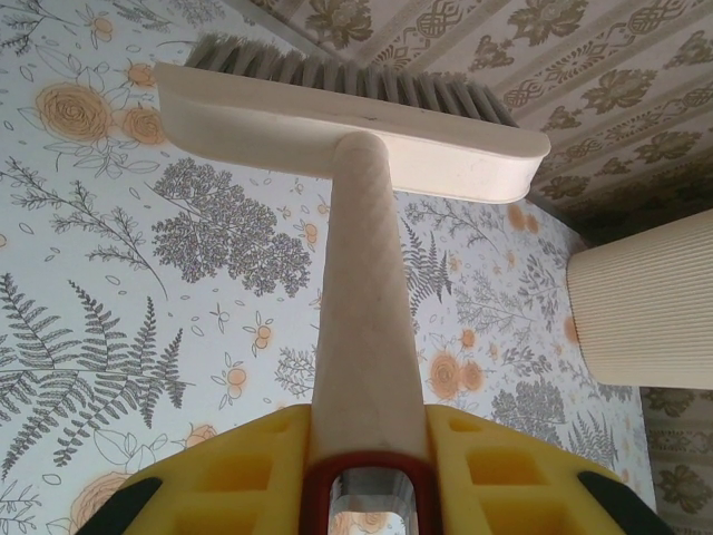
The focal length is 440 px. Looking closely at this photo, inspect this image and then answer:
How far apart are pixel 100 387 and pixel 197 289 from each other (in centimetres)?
8.1

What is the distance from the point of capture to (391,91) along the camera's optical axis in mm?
175

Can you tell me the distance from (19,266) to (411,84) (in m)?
0.228

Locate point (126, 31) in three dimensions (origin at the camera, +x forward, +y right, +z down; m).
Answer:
(0.303, -0.165, -0.167)

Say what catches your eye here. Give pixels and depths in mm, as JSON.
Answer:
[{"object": "brush", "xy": [357, 112], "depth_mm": 155}]

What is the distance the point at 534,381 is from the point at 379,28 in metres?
0.430

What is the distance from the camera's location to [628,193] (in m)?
0.654

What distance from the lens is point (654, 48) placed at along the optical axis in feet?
1.386

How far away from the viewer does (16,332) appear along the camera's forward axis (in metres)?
0.228

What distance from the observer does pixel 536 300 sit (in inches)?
22.33

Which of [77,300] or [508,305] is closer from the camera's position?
[77,300]

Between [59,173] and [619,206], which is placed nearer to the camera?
[59,173]

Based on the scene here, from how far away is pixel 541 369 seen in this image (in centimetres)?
53.8

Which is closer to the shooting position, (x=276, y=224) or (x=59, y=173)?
(x=59, y=173)

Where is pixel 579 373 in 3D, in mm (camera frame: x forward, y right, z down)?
(597, 304, 146)

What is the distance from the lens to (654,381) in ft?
1.866

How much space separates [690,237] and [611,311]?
0.419ft

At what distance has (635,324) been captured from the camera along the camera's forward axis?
1.815 feet
